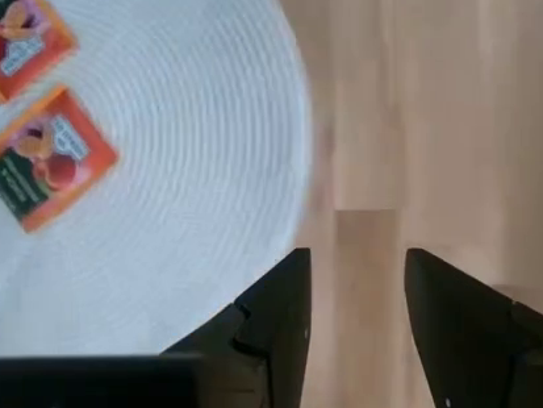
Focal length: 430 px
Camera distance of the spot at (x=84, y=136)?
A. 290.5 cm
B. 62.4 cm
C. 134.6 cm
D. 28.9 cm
D. 28.9 cm
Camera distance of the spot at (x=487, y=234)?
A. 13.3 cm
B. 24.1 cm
B. 24.1 cm
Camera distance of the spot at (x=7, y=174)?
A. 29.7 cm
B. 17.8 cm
A. 29.7 cm
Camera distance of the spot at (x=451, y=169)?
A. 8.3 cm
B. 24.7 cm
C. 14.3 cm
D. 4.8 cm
B. 24.7 cm
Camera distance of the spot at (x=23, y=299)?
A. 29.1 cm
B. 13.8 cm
A. 29.1 cm
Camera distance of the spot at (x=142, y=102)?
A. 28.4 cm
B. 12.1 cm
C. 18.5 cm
A. 28.4 cm
